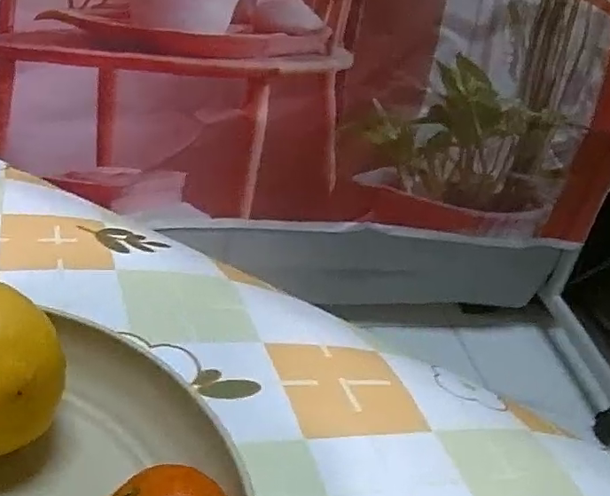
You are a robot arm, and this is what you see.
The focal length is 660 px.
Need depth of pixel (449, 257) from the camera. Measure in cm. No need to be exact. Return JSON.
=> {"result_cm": 106}
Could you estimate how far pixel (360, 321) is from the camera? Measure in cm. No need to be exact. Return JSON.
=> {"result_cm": 110}
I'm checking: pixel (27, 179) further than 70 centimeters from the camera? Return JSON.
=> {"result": false}
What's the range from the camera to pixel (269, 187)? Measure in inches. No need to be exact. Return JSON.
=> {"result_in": 35}
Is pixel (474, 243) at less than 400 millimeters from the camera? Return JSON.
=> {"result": false}
